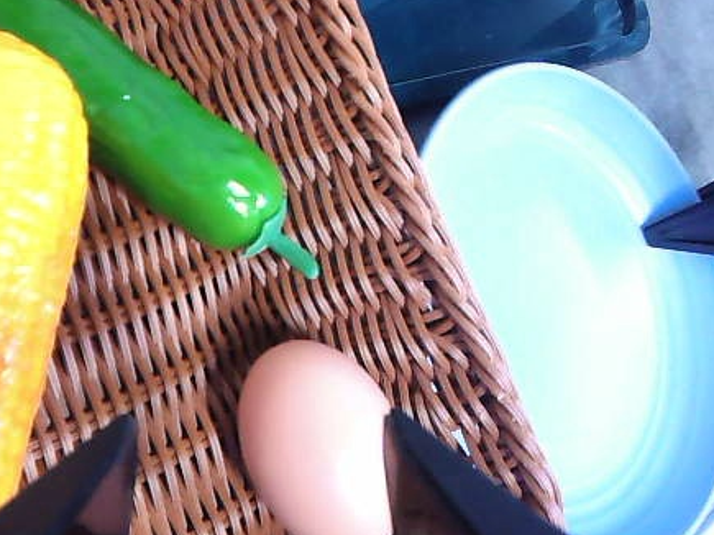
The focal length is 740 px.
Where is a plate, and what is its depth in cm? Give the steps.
Location: (547, 169)
Edge pixels: (513, 66), (699, 526)
Size in pixels = sqrt((699 - 513)^2 + (526 - 66)^2) = 496 px
Physical size: about 21.2 cm
Distance from the camera = focal length * physical size / size in pixels = 740 * 21.2 / 496 = 31.6 cm
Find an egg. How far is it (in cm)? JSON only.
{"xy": [312, 409], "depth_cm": 20.0}
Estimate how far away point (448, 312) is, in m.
0.212
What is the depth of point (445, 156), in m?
0.306
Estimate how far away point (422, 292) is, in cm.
21.6
